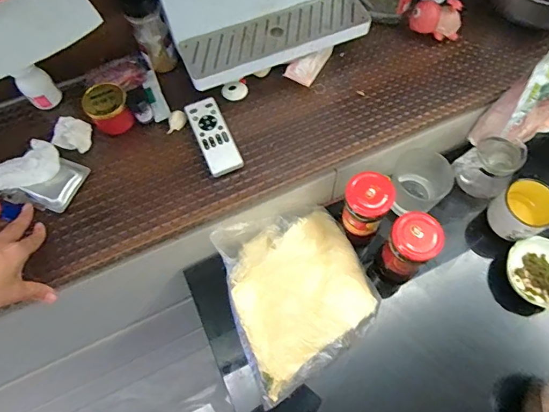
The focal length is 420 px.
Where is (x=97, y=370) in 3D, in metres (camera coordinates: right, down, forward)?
(-0.426, 0.398, 1.056)

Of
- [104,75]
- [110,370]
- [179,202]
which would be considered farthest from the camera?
[110,370]

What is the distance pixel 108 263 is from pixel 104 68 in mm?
292

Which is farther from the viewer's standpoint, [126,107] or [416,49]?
[416,49]

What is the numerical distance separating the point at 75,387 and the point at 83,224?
0.690 metres

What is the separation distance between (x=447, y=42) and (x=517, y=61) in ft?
0.369

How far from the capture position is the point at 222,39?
23.09 inches

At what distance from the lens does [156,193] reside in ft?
1.864

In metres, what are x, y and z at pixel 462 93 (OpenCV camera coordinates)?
(0.287, -0.173, 0.609)

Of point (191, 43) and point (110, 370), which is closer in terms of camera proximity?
point (191, 43)

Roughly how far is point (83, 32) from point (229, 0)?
202 mm

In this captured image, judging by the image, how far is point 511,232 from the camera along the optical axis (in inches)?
24.42

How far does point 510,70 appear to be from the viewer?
2.023 ft

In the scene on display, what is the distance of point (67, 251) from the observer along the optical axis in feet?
1.763

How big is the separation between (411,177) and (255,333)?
34.2 centimetres

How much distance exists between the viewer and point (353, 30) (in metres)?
0.590

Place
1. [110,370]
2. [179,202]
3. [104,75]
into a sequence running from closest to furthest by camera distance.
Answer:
[179,202] → [104,75] → [110,370]

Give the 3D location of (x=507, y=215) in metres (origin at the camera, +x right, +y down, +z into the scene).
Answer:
(0.361, 0.013, 0.618)

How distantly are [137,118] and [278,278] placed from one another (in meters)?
0.300

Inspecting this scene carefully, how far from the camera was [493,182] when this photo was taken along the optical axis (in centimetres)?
68.5

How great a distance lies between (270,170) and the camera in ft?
1.875

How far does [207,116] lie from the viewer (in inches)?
23.19

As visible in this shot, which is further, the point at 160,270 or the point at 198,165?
the point at 160,270
